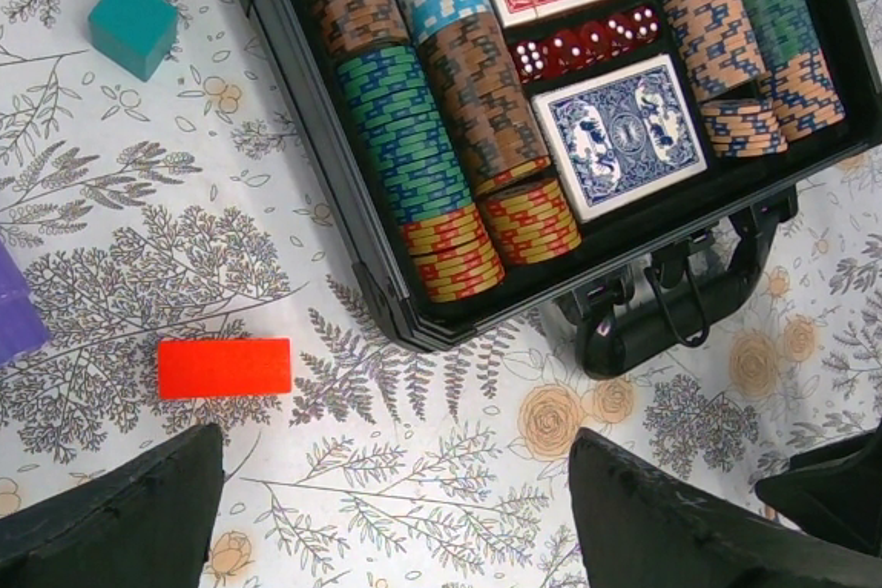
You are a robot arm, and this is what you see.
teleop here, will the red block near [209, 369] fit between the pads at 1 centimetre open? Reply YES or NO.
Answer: NO
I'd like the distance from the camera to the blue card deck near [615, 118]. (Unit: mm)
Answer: 334 millimetres
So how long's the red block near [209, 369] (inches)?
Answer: 2.1 inches
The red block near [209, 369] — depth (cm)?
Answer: 27.4 centimetres
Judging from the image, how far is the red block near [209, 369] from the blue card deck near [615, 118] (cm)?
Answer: 23.5 centimetres
